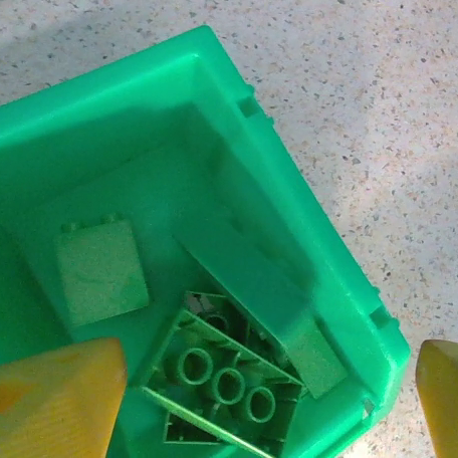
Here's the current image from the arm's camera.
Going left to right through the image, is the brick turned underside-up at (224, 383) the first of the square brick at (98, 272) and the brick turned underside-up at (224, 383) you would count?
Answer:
No.
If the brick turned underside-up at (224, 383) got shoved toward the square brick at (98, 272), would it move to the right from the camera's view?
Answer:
No.
